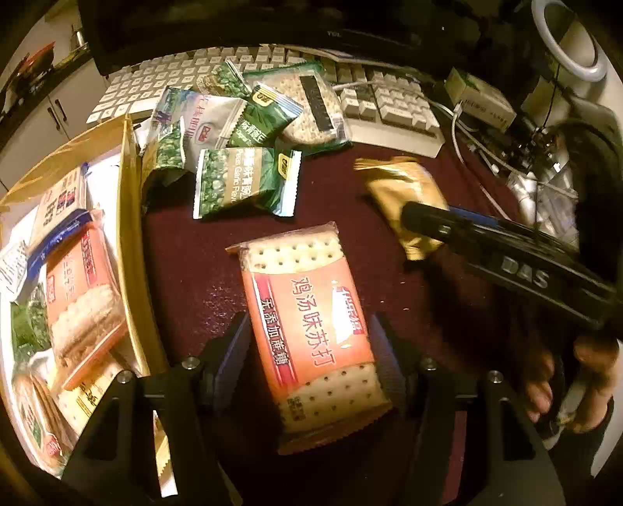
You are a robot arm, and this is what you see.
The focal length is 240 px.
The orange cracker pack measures 5 cm across.
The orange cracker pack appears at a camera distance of 11 cm.
